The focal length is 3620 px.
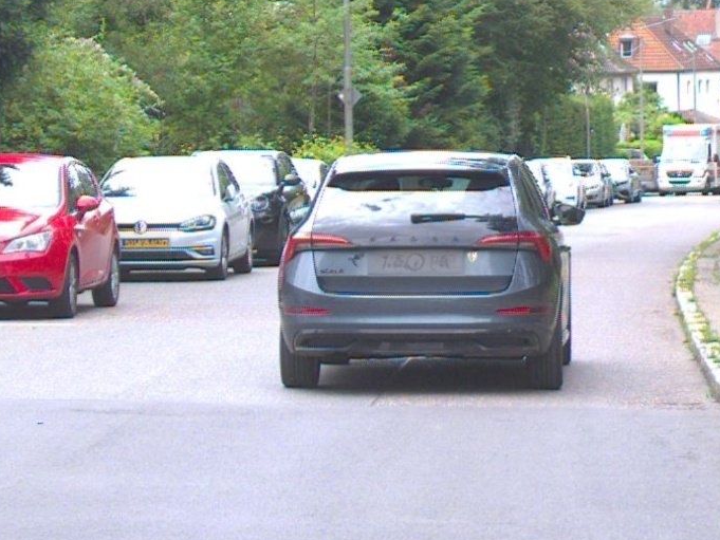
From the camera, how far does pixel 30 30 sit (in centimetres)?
4258

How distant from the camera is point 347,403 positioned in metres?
21.1

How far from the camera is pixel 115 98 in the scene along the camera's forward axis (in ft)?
168

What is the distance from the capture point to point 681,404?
21320mm

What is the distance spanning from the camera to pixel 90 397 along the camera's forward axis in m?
21.4

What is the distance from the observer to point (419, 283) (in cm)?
2101

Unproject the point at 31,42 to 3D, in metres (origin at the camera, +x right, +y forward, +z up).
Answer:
(-3.86, 42.48, 2.65)

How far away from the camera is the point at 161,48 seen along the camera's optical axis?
59.0 m

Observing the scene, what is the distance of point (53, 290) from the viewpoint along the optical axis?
3096 centimetres

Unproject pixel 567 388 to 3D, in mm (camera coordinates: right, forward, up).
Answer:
(1223, 21402, -695)

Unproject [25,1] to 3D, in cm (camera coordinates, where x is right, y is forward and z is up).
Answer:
(-347, 3745, 277)

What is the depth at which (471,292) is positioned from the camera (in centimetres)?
2102
